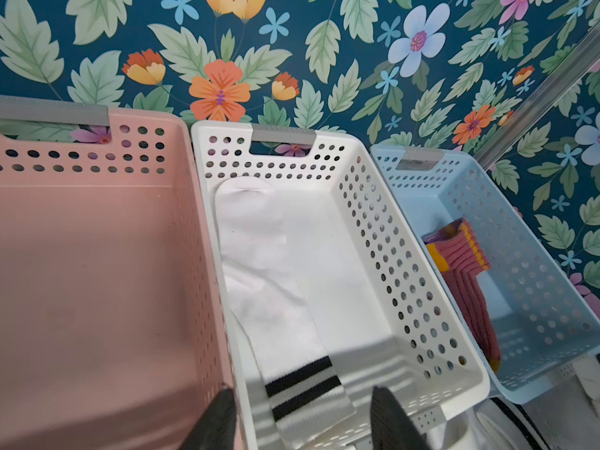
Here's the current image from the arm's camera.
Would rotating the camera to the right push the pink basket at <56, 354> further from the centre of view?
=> yes
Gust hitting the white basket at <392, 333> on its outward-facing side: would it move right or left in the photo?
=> left
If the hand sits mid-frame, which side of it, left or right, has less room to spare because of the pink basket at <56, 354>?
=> left
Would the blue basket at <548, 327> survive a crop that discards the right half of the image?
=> no
